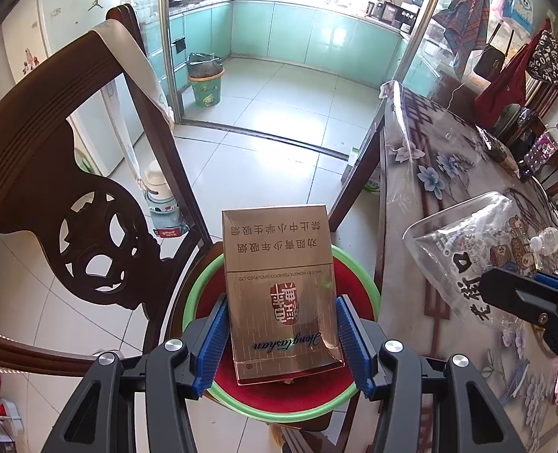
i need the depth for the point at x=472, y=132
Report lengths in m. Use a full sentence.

The range from the camera to the point at x=472, y=132 is 0.47 metres.

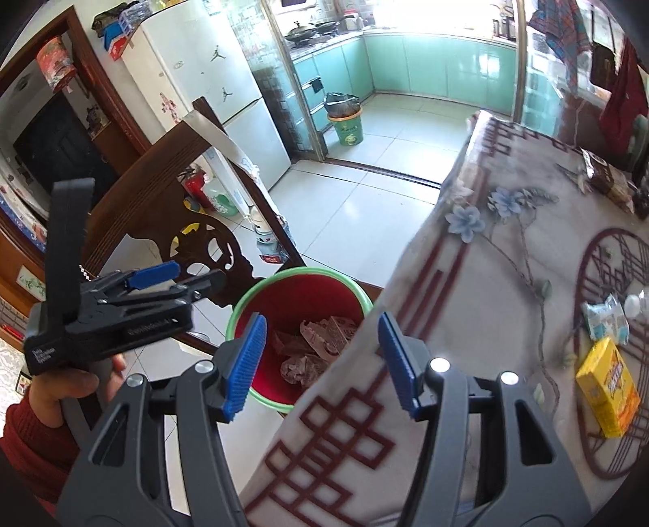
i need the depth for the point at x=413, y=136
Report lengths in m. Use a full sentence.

The range from the camera to the point at x=413, y=136 is 1.69 metres.

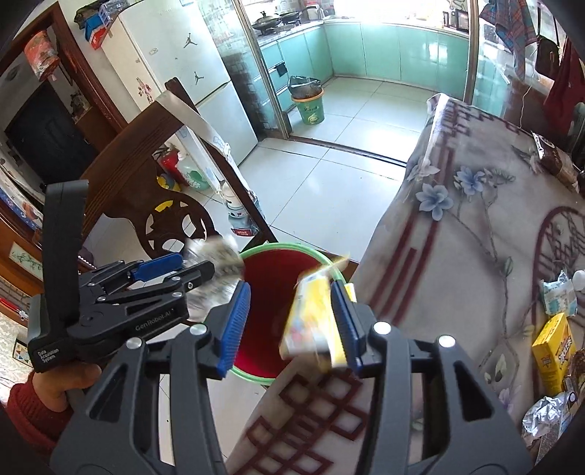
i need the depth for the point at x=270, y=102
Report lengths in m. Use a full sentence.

The range from the camera to the point at x=270, y=102 is 1.49 metres.

